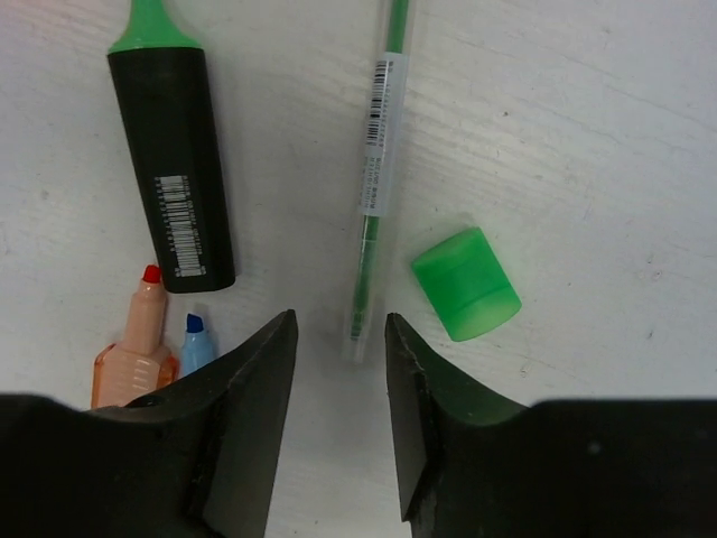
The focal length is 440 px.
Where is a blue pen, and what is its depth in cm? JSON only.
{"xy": [197, 350], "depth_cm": 15.2}
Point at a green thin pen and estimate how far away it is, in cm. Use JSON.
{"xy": [392, 67], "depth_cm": 13.0}
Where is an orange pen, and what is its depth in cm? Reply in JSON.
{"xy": [138, 364], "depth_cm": 15.0}
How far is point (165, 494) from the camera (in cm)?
5.6
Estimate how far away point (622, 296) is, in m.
0.156
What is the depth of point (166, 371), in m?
0.154
